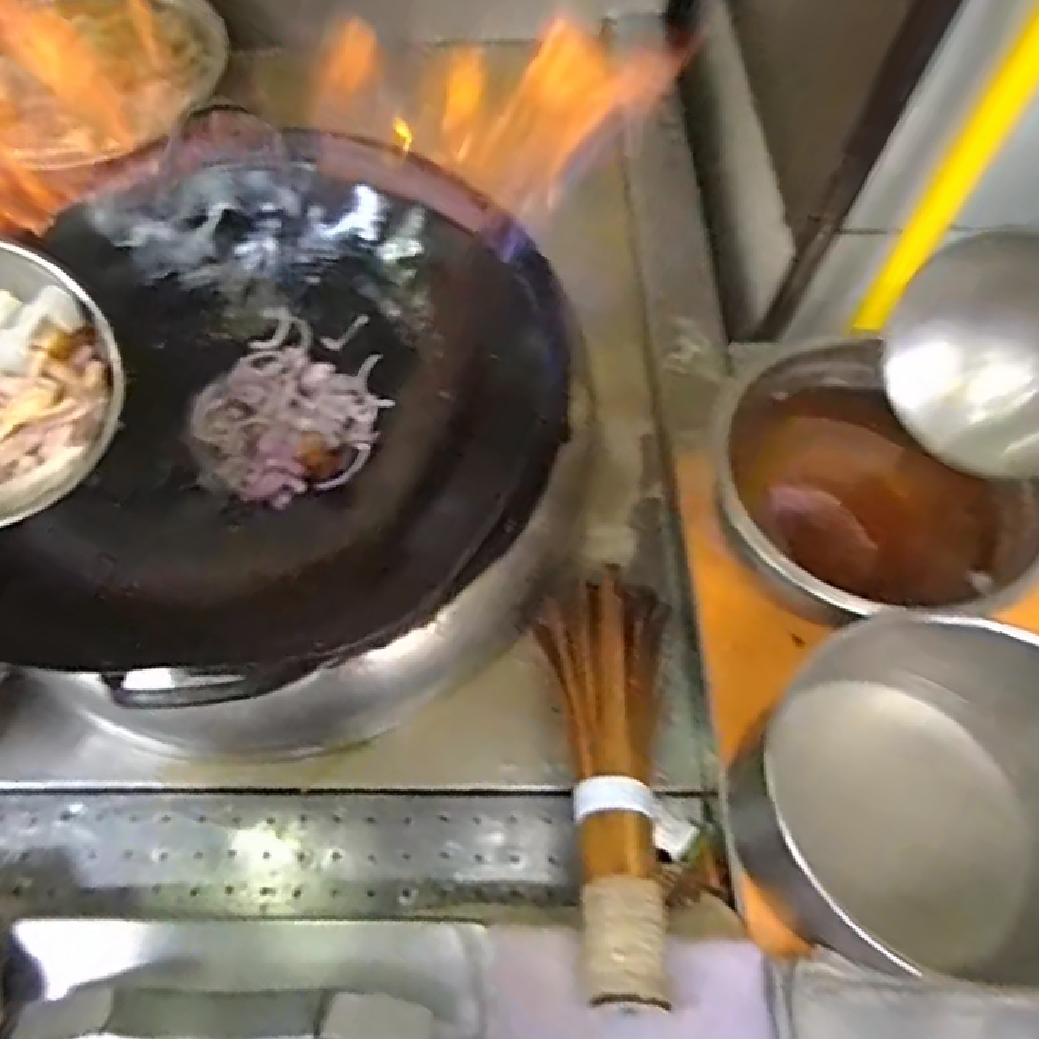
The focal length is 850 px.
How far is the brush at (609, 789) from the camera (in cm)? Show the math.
Edge pixels: (596, 576), (609, 1005)
Actual span parallel to the image plane: about 27.5 cm
Span in pixels = sqrt((609 - 596)^2 + (1005 - 576)^2) = 429 px
Depth = focal length * actual span / span in pixels = 850 * 27.5 / 429 = 54.5 cm
